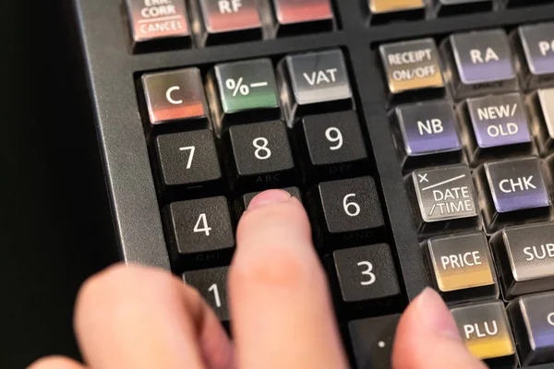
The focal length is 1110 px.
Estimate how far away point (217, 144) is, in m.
0.271
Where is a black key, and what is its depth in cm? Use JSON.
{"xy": [348, 211], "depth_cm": 26.5}
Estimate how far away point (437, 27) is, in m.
0.289
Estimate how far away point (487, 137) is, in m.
0.277
